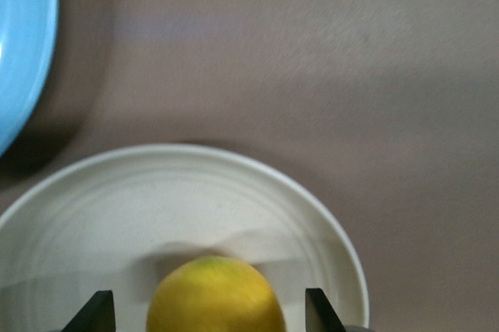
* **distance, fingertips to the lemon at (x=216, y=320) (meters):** 0.04
